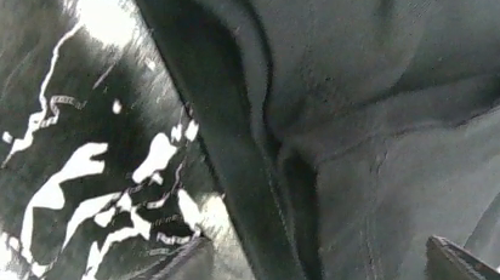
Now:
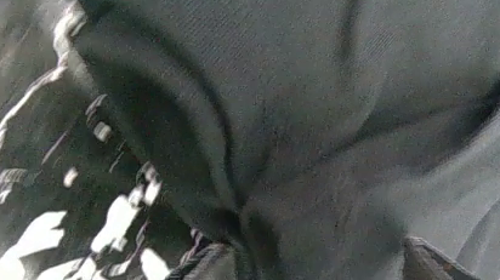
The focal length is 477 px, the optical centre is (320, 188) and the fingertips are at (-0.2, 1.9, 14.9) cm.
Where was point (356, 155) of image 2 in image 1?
[391, 106]
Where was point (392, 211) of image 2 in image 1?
[423, 162]
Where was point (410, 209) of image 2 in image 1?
[440, 163]
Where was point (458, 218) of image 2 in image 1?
[482, 182]
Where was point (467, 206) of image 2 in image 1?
[492, 171]
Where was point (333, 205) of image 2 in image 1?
[370, 147]
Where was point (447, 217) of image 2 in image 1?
[472, 179]
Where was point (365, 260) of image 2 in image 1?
[394, 211]
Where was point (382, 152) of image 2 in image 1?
[416, 105]
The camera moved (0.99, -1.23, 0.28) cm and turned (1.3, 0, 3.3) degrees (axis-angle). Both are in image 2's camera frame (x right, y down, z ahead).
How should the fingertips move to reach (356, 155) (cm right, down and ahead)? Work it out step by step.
Match in image 1: (391, 106)
Lens distortion: small
Corrected for the turn = (391, 106) rotated by (-1.3, 0, -3.3) degrees = (386, 113)
Shift in y = 113 - 155 = -42 px
Pixels from centre = 113 - 188 = -75 px
Depth = (focal length · move down - pixels from centre · move ahead) / shift = (477 · (-1.23) - (-75) · 0.28) / (-42) = (-586.71 - (-21)) / (-42) = -565.71 / (-42) = 13.5 cm
Right of the camera = (x - centre x) · depth / focal length = (356 - 320) · 13.5 / 477 = 1.0 cm
Down from the camera = (y - centre y) · depth / focal length = (155 - 188) · 13.5 / 477 = -0.9 cm
Offset = (right, down, depth) - fingertips = (1.0, -0.9, 13.5) - (-0.2, 1.9, 14.9) = (1.2, -2.8, -1.4) cm
Between the fingers? no
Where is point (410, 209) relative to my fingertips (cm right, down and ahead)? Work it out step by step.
Match in image 1: (440, 163)
Lens distortion: small
Corrected for the turn = (440, 163) rotated by (-1.3, 0, -3.3) degrees = (439, 167)
Shift in y = 167 - 209 = -42 px
Pixels from centre = 167 - 188 = -21 px
Depth = (focal length · move down - pixels from centre · move ahead) / shift = (477 · (-1.23) - (-21) · 0.28) / (-42) = (-586.71 - (-5.88)) / (-42) = -580.83 / (-42) = 13.8 cm
Right of the camera = (x - centre x) · depth / focal length = (410 - 320) · 13.8 / 477 = 2.6 cm
Down from the camera = (y - centre y) · depth / focal length = (209 - 188) · 13.8 / 477 = 0.6 cm
Offset = (right, down, depth) - fingertips = (2.6, 0.6, 13.8) - (-0.2, 1.9, 14.9) = (2.8, -1.3, -1.1) cm
Between the fingers? maybe
